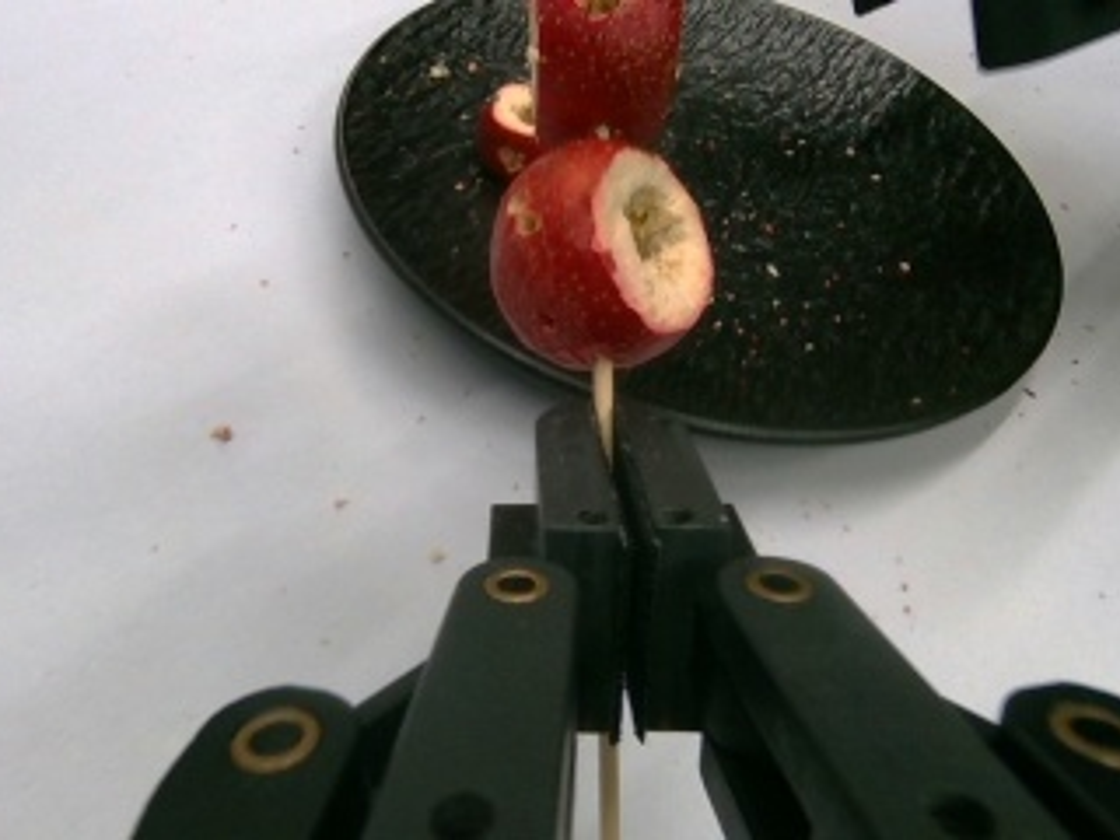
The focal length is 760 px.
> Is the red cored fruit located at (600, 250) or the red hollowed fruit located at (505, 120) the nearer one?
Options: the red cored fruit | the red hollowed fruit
the red cored fruit
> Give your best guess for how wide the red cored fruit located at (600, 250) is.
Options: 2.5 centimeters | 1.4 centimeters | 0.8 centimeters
2.5 centimeters
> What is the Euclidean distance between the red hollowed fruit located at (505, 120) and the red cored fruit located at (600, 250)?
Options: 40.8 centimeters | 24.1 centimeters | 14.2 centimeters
14.2 centimeters
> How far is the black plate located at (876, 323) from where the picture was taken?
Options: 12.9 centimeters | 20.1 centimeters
20.1 centimeters
